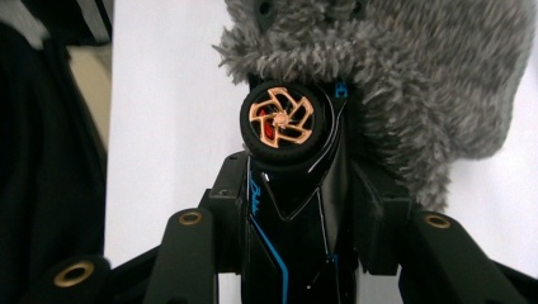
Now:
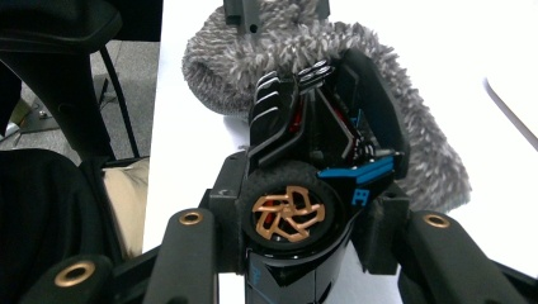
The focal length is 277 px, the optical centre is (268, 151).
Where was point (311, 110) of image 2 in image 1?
moved
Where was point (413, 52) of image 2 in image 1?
out of view
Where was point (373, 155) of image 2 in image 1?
moved
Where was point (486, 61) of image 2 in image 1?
out of view
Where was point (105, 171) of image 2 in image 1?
[71, 52]
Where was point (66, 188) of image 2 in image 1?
[16, 71]
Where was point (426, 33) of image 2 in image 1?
out of view
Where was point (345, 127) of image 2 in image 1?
moved
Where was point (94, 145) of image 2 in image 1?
[60, 15]
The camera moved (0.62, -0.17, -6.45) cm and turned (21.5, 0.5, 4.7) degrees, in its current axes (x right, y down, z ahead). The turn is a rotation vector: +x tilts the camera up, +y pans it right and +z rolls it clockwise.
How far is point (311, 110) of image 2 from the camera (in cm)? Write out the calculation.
Same point in image 1: it moved, so can't triangulate
Depth ≈ 8.1 cm
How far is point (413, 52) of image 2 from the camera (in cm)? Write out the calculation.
Same point in image 1: out of view, so can't triangulate
Depth ≈ 31.0 cm
